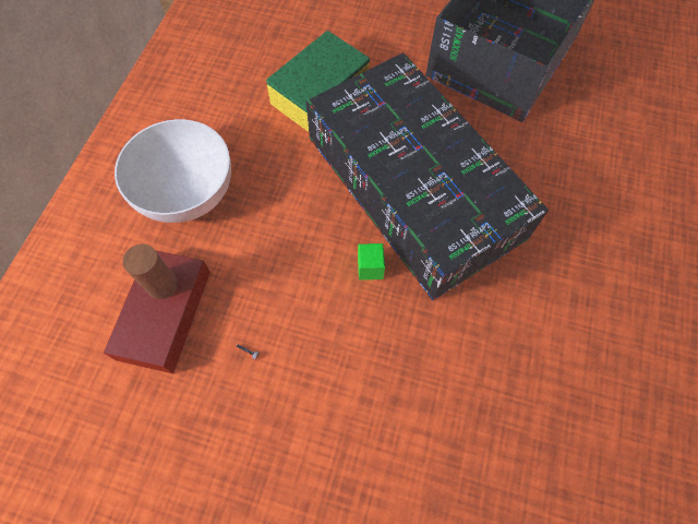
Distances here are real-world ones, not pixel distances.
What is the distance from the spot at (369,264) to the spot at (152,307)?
~19 centimetres
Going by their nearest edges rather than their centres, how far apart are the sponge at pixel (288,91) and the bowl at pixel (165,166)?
~8 centimetres
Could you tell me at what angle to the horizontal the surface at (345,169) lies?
~90°
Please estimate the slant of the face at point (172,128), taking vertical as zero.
~6°
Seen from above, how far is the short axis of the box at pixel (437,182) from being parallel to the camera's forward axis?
~57°
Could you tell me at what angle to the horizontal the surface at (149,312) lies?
~0°
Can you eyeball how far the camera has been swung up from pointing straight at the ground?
~24°
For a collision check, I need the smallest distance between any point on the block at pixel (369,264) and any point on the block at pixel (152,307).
~14 centimetres
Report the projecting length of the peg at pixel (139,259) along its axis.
~5 centimetres
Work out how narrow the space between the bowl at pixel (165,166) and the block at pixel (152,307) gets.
~3 centimetres
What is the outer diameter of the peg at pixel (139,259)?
~3 centimetres
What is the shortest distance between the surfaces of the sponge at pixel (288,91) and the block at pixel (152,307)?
~18 centimetres
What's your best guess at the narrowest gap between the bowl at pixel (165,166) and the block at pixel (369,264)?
~13 centimetres
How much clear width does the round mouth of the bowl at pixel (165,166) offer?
~10 centimetres
